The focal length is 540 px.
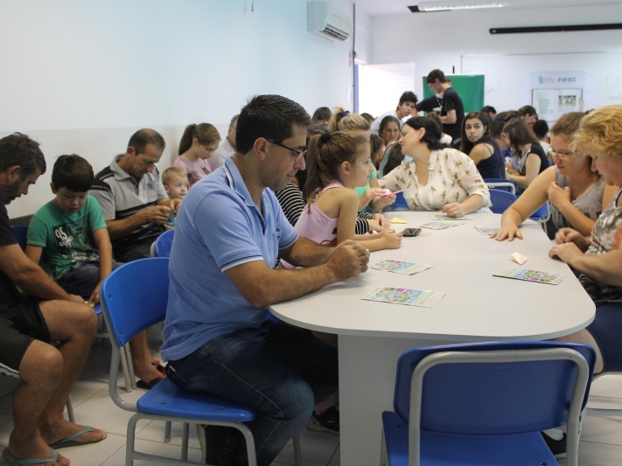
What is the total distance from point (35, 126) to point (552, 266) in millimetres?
2800

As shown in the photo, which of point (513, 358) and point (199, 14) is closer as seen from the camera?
point (513, 358)

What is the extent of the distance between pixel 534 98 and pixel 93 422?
975 centimetres

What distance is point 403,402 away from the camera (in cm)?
122

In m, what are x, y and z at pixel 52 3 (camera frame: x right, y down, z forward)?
(-1.50, -1.33, 3.17)

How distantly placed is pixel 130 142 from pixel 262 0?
118 inches

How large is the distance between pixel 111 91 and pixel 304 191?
1.96 meters

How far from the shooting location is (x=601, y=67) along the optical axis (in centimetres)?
961

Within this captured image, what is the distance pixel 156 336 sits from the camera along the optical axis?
3.47 meters

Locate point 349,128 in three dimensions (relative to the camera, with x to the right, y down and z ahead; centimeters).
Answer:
(23, -63, 322)

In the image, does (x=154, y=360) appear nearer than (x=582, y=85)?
Yes

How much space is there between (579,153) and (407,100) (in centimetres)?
539

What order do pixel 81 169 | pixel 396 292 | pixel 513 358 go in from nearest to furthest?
pixel 513 358 < pixel 396 292 < pixel 81 169

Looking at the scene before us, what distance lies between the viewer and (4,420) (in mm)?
2471

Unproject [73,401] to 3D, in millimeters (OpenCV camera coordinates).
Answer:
(-1150, 820, 2655)

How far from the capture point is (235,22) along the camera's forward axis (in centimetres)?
517

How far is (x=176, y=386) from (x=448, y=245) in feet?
4.14

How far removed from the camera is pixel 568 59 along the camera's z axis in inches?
382

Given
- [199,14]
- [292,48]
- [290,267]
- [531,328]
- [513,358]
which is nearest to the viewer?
[513,358]

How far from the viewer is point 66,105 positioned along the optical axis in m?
3.31

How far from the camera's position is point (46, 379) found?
198 cm

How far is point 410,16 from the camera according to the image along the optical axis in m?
10.0
